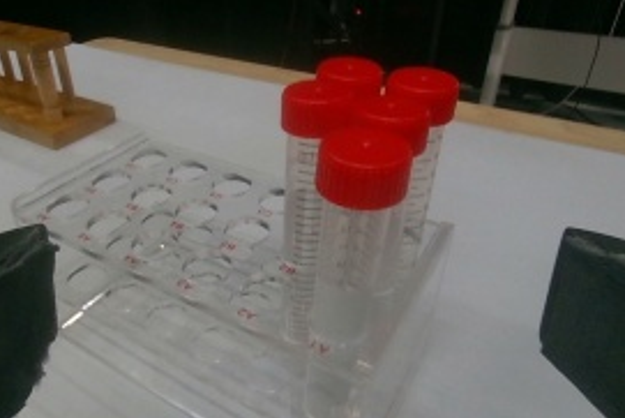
Question: Give your best guess for how wide the red cap at (363, 153) is. In centimetres, please.
Answer: About 2.0 cm across.

Question: Between the red-capped test tube at (317, 102) and the red cap at (363, 153), what's the distance (centimetres)?
Answer: I get 3.0 cm.

Question: depth of the red-capped test tube at (317, 102)
In centimetres, please.
Answer: Its depth is about 13.5 cm.

Question: What's the depth of the wooden rack at (8, 93) in this frame (centimetres)?
Answer: The depth is 48.2 cm.

